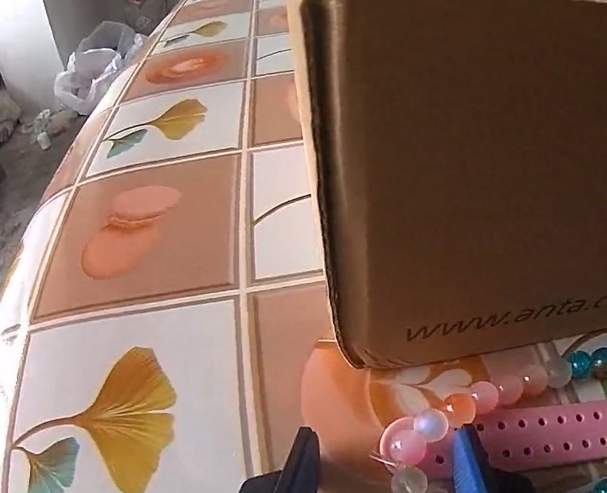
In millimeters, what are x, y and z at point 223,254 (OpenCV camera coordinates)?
(-33, 3, 187)

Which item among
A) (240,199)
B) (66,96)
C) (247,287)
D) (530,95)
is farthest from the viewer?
(66,96)

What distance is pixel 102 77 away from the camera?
1347mm

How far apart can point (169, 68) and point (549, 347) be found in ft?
1.113

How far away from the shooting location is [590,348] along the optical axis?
13.4 cm

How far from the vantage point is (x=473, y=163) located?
8.1cm

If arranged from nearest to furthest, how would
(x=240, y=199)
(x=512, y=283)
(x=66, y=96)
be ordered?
1. (x=512, y=283)
2. (x=240, y=199)
3. (x=66, y=96)

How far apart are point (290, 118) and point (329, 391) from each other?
173 mm

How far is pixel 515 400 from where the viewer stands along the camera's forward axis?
12.2 cm

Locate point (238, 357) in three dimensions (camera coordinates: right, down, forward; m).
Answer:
(-0.023, 0.037, 0.151)

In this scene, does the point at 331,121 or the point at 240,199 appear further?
the point at 240,199

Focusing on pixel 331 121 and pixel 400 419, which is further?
pixel 400 419

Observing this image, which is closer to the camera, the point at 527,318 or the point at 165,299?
the point at 527,318

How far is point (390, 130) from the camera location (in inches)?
3.00

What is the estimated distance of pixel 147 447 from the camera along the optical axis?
0.130 metres

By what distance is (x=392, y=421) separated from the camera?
128 mm

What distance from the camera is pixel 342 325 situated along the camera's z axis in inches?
4.78

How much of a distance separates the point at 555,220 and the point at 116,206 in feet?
0.651

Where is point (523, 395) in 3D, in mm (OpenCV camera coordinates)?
(68, 45, 124)

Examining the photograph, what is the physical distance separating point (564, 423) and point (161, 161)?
0.744 feet

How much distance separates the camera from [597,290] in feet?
0.384

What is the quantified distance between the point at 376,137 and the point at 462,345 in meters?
0.082

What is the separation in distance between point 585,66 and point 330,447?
0.117 m
